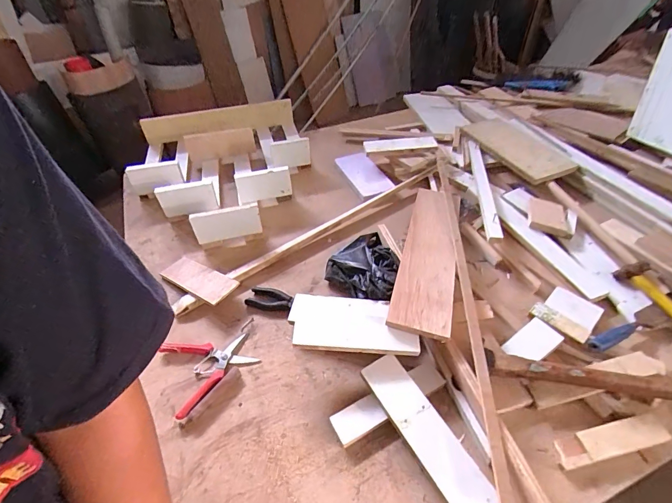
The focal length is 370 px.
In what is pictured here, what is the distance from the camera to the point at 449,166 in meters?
1.030

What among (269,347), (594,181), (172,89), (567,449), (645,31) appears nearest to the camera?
(567,449)

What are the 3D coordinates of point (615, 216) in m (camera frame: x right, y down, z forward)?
(0.649, -0.082, 0.858)

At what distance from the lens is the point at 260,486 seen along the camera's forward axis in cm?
53.3

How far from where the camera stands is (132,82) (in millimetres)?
1858

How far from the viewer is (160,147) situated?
1.136m

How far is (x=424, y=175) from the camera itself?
1.008 m

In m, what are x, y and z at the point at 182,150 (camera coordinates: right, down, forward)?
(-0.458, -0.302, 1.100)

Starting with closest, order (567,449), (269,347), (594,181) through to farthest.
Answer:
(567,449) < (269,347) < (594,181)

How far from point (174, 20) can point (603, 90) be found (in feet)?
6.737

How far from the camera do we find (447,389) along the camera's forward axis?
1.995 feet

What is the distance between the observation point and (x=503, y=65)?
7.322 ft

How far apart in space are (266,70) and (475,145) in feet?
5.841

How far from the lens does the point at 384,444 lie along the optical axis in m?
0.565

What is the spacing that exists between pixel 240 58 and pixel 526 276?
7.923 ft

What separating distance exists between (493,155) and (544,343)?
0.592 m

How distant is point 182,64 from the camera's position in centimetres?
199.3

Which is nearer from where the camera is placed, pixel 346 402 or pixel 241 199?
pixel 346 402

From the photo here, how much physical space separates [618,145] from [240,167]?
1092mm

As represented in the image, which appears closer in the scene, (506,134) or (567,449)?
(567,449)

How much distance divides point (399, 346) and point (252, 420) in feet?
0.885

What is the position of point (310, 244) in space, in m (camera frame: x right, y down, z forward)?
(-0.059, -0.017, 0.868)

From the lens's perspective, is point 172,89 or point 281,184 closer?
point 281,184
